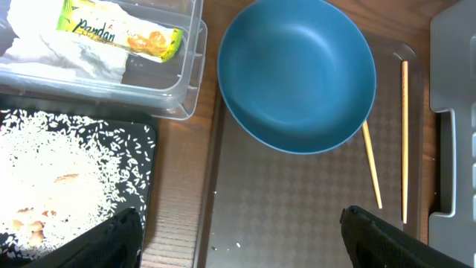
- Up/down (gripper camera) from the gripper's centerline to the white tissue located at (50, 53): Up
- Up/down (gripper camera) from the gripper's centerline to the yellow-green wrapper located at (94, 18): Up
- the white tissue located at (50, 53) forward separation from the fingertips along the approach axis: 21cm
- the small light blue bowl located at (298, 77) separation from fingertips: 28cm
- the white tissue located at (50, 53) side relative to gripper (left/right): Left
- camera-to-yellow-green wrapper located at (94, 18) distance: 29cm
- the yellow-green wrapper located at (94, 18) lateral offset relative to the gripper: Left by 17cm
